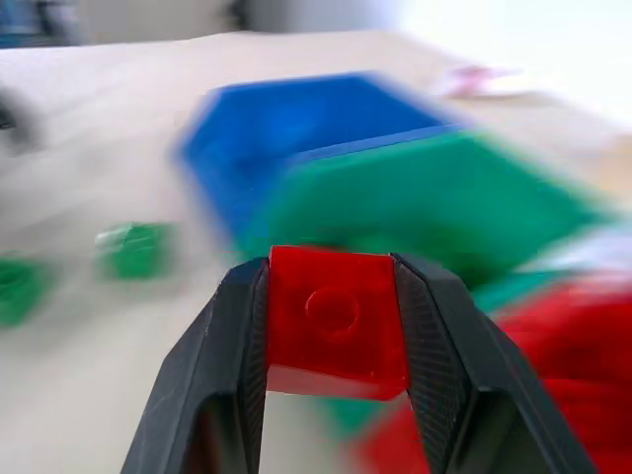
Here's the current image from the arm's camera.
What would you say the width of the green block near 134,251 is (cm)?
about 3.6 centimeters

